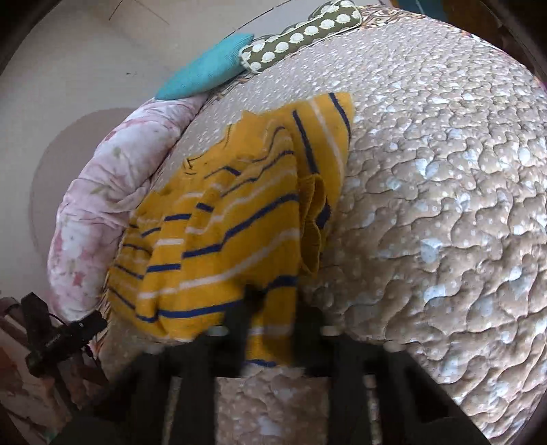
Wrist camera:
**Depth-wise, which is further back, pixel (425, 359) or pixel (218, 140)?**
pixel (218, 140)

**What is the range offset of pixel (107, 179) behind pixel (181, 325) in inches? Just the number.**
12.6

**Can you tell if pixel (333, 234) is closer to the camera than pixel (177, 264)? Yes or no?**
yes

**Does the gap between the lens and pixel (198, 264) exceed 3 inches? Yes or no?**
yes

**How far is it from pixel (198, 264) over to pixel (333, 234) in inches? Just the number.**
3.9

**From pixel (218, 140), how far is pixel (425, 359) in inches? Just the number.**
16.9

